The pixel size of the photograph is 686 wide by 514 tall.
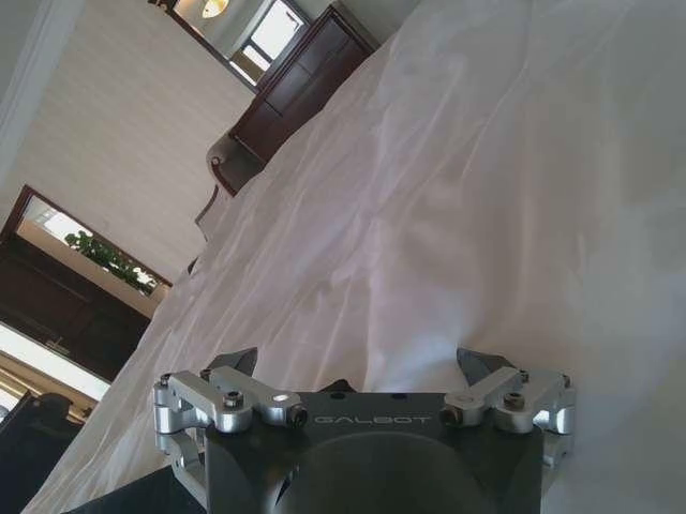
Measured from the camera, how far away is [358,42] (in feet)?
8.692

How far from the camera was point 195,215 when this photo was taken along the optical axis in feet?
13.428

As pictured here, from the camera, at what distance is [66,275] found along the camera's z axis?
4662 mm

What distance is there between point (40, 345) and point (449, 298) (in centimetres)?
503.2

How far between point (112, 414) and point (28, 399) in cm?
277.6

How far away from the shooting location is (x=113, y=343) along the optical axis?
4635mm

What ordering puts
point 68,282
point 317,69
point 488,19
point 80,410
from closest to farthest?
1. point 488,19
2. point 317,69
3. point 80,410
4. point 68,282

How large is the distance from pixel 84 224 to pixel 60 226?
1.670ft

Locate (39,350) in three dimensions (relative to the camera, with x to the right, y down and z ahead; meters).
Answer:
(-3.013, 0.899, 4.189)

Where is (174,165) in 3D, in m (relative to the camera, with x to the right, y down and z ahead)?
(-1.492, -0.876, 3.802)

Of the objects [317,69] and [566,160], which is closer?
[566,160]

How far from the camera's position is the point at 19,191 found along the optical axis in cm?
411.7

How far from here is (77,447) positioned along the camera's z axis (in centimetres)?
77.8

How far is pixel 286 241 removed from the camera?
0.564 m

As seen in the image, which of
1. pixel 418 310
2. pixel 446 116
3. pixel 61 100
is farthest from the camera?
pixel 61 100

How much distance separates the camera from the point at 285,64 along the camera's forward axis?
2.775 meters

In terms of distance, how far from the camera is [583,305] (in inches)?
6.45

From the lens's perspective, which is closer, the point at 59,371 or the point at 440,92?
the point at 440,92

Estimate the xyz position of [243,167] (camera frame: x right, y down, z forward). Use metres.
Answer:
(-0.729, -0.726, 3.239)

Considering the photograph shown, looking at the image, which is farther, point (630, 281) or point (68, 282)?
point (68, 282)

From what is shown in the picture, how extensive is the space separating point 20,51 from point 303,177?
371.9 centimetres

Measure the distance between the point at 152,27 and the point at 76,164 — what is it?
154.4 cm

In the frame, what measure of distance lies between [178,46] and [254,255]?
3226 mm
